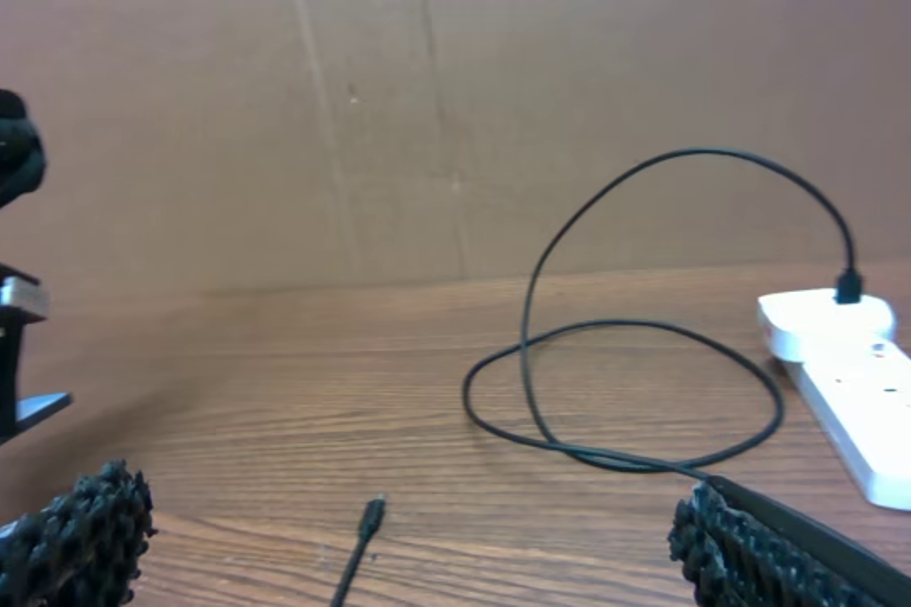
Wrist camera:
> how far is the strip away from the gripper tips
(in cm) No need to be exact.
35 cm.
